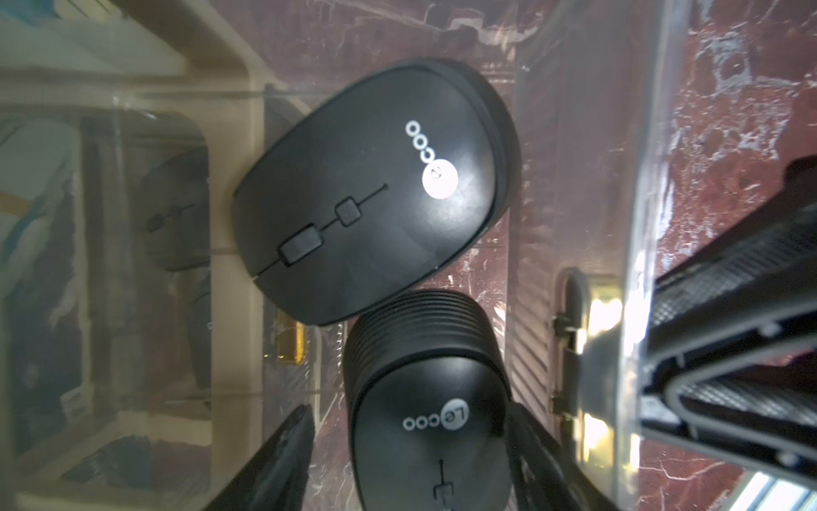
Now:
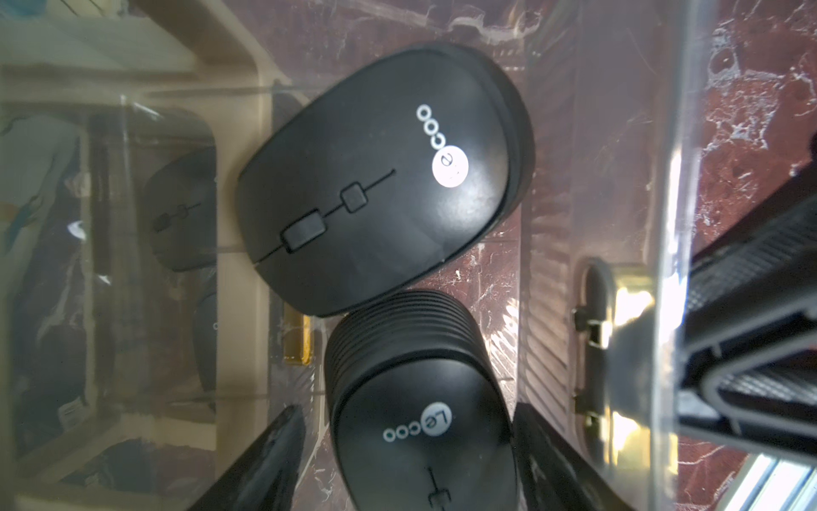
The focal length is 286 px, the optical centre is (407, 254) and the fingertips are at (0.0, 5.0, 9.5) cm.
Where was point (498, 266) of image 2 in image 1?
[491, 273]
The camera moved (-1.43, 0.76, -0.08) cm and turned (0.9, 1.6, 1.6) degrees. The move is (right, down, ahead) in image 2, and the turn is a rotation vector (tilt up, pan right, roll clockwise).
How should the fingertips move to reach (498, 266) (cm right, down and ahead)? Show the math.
In image 1: (491, 273)
Lens distortion: small
Without the rotation = (491, 273) rotated by (-0.9, -1.6, -1.6) degrees = (483, 275)
Shift in x = 483 - 498 = -15 px
Pixels from centre = 483 - 407 = 76 px
Depth = (focal length · move right - pixels from centre · move ahead) / shift = (286 · (-1.43) - 76 · (-0.08)) / (-15) = (-408.98 - (-6.08)) / (-15) = -402.9 / (-15) = 26.9 cm
Right of the camera = (x - centre x) · depth / focal length = (498 - 407) · 26.9 / 286 = 8.6 cm
Down from the camera = (y - centre y) · depth / focal length = (266 - 254) · 26.9 / 286 = 1.1 cm
From the fingertips = (right, down, depth) - fingertips = (8.6, 1.1, 26.9) - (0.0, 5.0, 9.5) = (8.6, -3.9, 17.4) cm
Would the fingertips close on that exact spot? no
